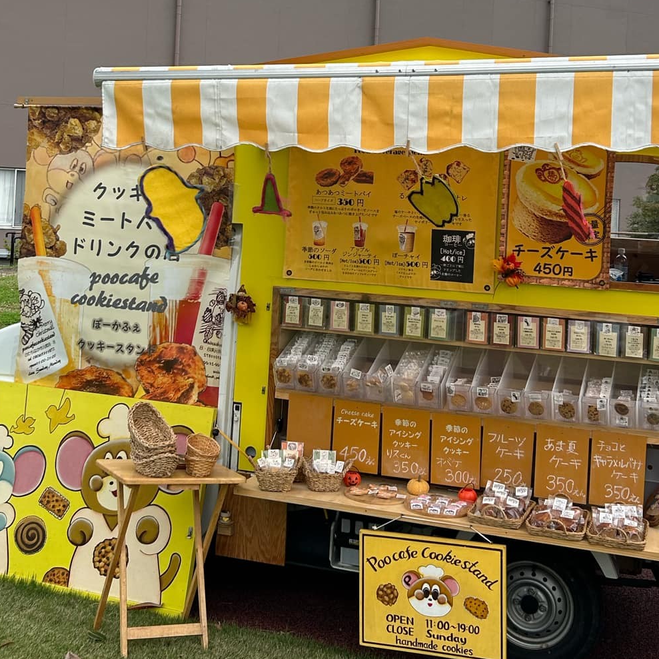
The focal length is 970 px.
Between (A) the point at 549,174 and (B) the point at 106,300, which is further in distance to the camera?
(B) the point at 106,300

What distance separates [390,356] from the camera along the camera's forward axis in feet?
16.9

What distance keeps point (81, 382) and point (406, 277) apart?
6.47 feet

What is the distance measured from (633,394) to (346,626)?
75.0 inches

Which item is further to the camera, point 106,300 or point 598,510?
point 106,300

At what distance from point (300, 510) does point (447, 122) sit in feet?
7.03

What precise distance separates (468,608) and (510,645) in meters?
0.43

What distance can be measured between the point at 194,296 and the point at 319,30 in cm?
2005

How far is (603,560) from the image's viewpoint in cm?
439

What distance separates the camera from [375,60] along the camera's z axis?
4723 millimetres

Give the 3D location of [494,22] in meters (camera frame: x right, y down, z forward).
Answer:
(4.29, -7.99, 25.45)

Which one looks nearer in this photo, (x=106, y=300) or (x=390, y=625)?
(x=390, y=625)

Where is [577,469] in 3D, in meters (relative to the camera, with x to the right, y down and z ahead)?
(1.19, 0.67, 4.62)

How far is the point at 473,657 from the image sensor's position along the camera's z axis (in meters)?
4.29

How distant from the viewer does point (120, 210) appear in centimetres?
537

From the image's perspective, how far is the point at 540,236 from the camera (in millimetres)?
4614

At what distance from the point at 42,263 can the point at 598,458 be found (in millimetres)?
3223

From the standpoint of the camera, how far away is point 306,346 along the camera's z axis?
5129mm

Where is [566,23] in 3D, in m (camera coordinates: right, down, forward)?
(6.29, -8.10, 25.92)

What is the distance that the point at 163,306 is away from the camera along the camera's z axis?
5.29 meters

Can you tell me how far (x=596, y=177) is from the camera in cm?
455
